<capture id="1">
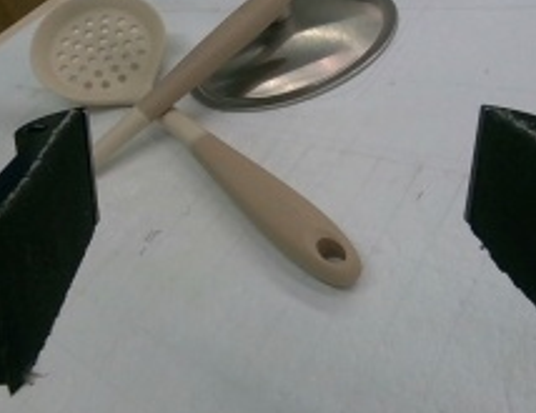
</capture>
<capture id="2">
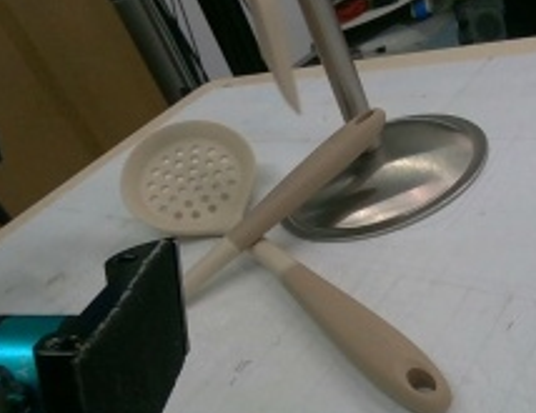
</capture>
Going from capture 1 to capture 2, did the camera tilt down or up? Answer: up
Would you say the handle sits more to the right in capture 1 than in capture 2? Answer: no
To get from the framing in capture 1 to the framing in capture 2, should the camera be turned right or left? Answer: left
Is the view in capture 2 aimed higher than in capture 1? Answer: yes
